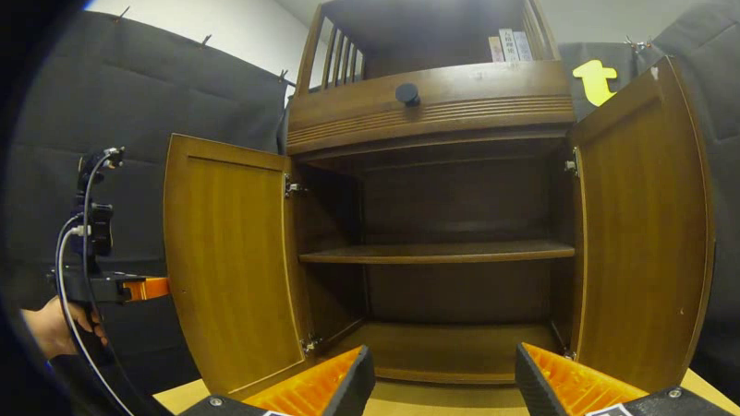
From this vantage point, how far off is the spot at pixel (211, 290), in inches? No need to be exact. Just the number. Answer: 16
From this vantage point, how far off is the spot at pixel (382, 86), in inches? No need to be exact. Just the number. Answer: 21
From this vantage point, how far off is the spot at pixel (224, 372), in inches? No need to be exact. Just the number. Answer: 15
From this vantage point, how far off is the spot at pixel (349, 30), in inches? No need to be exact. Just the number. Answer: 32
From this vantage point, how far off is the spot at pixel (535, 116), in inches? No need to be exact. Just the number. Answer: 16
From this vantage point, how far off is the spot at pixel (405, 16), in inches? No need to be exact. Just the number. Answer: 29
